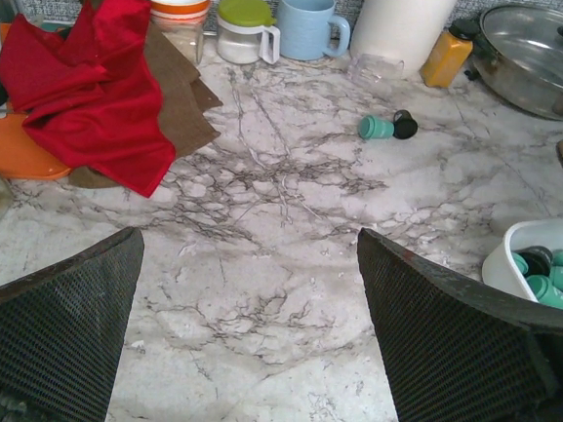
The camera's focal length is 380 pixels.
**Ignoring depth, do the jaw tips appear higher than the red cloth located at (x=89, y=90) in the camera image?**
no

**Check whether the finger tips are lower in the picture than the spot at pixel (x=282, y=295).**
no

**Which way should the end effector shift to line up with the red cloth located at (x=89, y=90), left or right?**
left

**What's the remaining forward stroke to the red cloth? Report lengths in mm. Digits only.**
324

